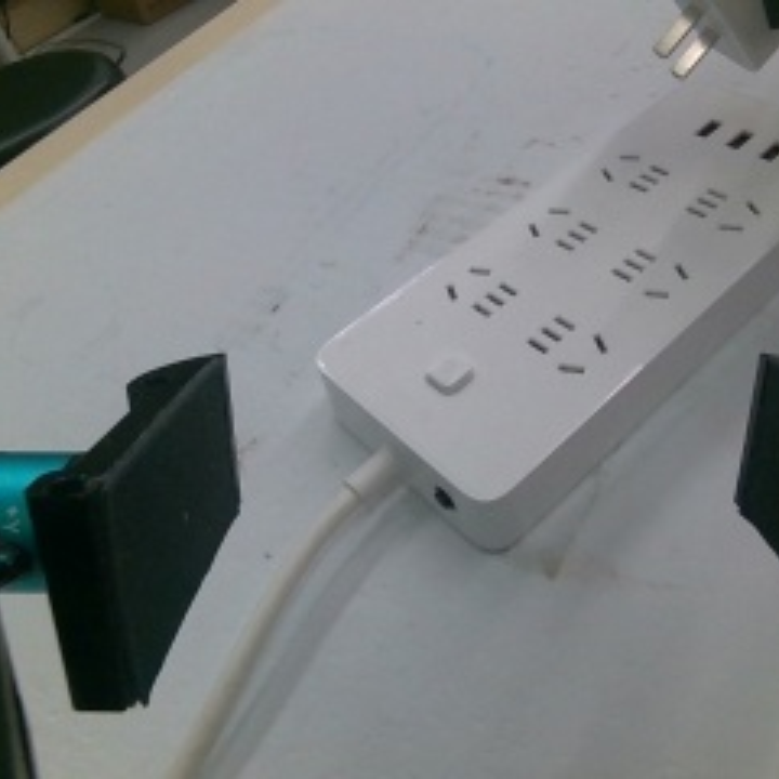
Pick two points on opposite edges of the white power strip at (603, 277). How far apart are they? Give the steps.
Physical span ≈ 9.1 cm
Endpoints: (527, 198), (694, 371)
Span in the image = √((694 - 527)² + (371 - 198)²) = 240 px
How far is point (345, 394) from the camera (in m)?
0.226
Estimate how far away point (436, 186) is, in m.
0.338
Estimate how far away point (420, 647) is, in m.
0.200
